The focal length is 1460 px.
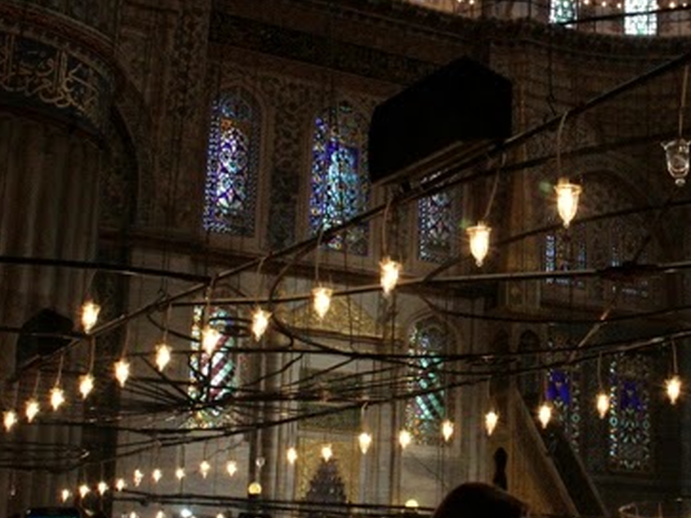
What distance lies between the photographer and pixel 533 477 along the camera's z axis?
1917 centimetres

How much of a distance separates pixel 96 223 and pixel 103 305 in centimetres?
517

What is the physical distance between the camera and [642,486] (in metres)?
20.4

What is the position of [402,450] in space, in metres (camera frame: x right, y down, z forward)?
(0.75, 2.48, 19.20)

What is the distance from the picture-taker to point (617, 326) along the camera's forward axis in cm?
2079

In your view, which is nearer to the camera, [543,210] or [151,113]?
[151,113]

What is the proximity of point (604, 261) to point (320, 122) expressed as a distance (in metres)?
4.51

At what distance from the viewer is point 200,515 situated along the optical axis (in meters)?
18.4

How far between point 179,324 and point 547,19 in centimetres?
710

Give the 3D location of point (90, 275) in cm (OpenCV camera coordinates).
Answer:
(-211, 13, 1250)

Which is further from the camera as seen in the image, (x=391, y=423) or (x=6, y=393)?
(x=391, y=423)

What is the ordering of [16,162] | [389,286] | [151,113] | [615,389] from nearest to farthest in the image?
[389,286] → [16,162] → [151,113] → [615,389]

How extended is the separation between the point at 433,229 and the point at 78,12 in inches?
372

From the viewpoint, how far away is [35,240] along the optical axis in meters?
11.1

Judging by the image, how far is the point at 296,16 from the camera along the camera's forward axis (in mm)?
19486

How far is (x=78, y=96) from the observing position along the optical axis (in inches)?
454

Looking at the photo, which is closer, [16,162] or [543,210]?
[16,162]

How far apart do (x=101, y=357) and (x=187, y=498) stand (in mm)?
2157

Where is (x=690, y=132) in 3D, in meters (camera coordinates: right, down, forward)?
(1.40, -0.51, 5.84)

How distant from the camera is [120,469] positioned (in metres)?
17.7

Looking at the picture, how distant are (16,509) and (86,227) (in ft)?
7.34

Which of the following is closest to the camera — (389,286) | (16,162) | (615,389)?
(389,286)

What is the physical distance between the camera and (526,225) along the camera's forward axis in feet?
67.5
